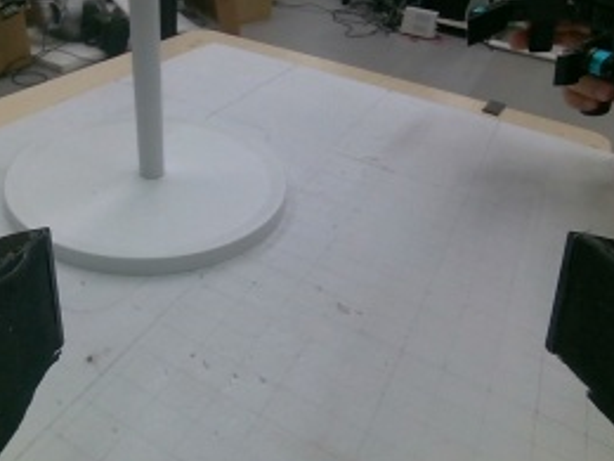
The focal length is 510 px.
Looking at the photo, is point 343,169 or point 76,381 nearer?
point 76,381

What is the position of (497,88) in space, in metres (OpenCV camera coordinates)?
(0.936, -0.706, 2.643)

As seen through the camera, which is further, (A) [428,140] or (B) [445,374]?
(A) [428,140]

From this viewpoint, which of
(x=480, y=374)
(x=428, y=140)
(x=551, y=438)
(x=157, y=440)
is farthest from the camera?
(x=428, y=140)

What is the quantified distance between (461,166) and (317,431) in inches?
12.74

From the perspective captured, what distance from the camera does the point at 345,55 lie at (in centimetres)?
276.6

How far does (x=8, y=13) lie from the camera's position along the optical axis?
1779mm

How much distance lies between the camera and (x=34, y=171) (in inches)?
14.13

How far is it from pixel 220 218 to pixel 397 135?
0.816 ft

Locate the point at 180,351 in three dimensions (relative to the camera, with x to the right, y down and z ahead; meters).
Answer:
(-0.067, 0.064, 0.268)

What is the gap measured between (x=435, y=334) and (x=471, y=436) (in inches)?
2.53

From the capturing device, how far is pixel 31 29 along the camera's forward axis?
224.9 centimetres

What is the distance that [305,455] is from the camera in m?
0.235

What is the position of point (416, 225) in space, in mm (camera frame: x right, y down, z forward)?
(82, -4, 401)

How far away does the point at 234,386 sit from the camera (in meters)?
0.256

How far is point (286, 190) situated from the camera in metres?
0.412

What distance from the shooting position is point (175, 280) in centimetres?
31.1

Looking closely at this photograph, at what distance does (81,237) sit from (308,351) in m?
0.157

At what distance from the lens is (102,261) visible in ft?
0.991

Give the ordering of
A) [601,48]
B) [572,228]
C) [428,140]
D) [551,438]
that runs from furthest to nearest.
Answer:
[428,140] → [572,228] → [601,48] → [551,438]

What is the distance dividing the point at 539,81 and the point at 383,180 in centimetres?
275.1

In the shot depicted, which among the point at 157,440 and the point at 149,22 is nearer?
the point at 157,440

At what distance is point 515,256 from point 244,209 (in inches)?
7.87
